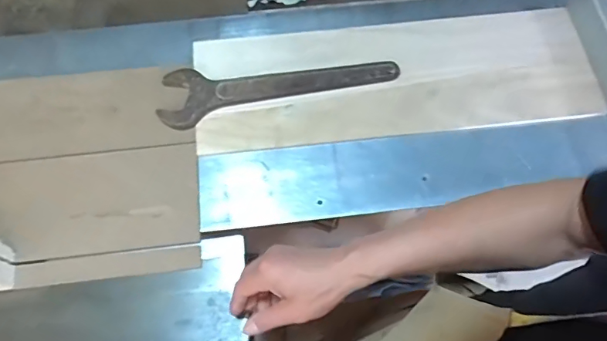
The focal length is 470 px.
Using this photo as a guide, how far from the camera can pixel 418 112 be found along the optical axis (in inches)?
27.22

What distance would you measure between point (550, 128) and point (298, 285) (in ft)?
1.506

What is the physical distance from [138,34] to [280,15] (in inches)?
9.20

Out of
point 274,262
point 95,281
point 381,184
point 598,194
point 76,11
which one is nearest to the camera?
point 598,194

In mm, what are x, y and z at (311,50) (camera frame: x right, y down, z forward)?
(13, -189, 737)

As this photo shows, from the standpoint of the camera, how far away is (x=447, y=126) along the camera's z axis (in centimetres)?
68.8

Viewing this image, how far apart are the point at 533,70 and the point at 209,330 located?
1.980ft

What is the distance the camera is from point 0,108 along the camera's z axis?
0.686 meters

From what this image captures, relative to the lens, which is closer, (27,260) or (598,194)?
(598,194)

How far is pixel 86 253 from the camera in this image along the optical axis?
0.609 metres

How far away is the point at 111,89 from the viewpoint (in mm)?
693

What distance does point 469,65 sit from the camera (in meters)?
0.725

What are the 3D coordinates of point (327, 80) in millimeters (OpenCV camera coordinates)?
(34, -132, 686)

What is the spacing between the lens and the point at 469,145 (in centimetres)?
68.0

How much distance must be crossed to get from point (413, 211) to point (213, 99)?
1.068ft

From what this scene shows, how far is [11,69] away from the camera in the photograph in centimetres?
72.8

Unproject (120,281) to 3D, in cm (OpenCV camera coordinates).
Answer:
(-23.2, 14.0, 59.4)

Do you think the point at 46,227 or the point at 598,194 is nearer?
the point at 598,194

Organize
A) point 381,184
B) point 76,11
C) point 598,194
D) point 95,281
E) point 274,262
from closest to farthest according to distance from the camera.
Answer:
point 598,194, point 274,262, point 95,281, point 381,184, point 76,11

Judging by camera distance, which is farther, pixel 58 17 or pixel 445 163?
pixel 58 17

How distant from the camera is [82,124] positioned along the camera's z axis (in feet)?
2.299

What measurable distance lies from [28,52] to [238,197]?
1.374 ft

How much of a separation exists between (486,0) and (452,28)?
0.300 ft
